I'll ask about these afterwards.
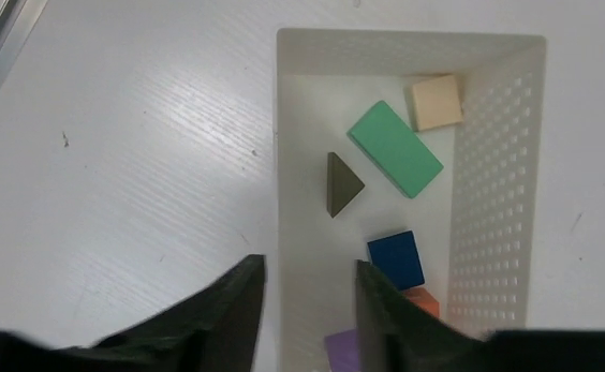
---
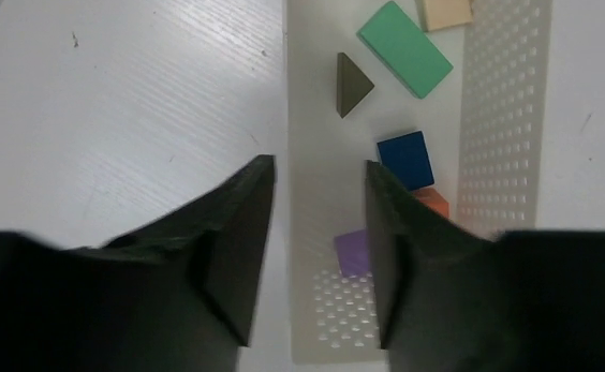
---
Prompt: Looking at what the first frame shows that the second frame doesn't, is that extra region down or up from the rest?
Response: up

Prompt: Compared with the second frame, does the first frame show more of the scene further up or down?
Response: up

